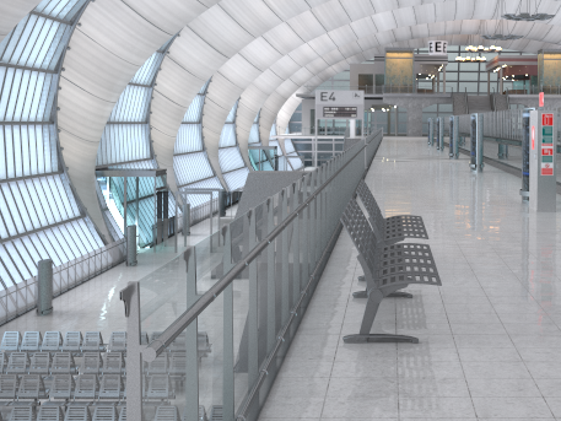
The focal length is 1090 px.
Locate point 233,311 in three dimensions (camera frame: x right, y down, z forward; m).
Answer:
(-0.23, 0.52, 5.78)

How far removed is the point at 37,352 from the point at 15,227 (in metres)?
15.7

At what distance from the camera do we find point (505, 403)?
6.11 m

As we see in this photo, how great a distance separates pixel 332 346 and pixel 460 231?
27.2 ft

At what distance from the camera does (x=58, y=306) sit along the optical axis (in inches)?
1575

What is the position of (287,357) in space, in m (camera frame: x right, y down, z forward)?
(0.06, 0.98, 7.40)

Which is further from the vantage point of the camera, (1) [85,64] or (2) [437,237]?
(1) [85,64]

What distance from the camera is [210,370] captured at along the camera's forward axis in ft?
16.6

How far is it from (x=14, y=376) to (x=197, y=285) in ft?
72.0

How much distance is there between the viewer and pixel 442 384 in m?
6.56

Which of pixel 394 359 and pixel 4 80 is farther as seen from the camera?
pixel 4 80

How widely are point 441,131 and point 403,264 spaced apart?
5188 centimetres

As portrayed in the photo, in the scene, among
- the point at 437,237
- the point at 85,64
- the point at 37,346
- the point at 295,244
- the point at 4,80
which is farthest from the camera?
the point at 85,64

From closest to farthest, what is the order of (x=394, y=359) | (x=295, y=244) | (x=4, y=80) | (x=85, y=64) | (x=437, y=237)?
(x=394, y=359) < (x=295, y=244) < (x=437, y=237) < (x=4, y=80) < (x=85, y=64)

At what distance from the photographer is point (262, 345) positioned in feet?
23.2

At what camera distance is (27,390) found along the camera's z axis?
25343 millimetres

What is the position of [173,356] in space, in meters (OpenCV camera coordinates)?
(-0.39, 0.54, 4.20)

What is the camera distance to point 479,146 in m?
34.1

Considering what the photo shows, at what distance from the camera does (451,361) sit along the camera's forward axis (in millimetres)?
7189

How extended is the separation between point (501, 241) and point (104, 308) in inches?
1053

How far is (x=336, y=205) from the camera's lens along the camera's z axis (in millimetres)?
16009

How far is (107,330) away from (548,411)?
30.2 meters
